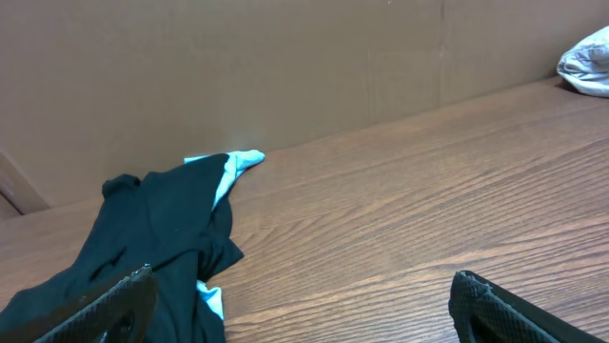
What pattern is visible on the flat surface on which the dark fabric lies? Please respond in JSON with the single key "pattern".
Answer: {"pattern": "wood grain"}
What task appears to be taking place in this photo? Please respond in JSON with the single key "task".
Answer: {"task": "handling or folding cloth"}
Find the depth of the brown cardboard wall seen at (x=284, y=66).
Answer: 0.540 m
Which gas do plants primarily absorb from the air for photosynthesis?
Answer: Carbon dioxide
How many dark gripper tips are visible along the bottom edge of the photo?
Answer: There are two dark gripper tips visible along the bottom edge.
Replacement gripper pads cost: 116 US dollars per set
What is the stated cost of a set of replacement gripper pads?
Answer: 116 US dollars per set
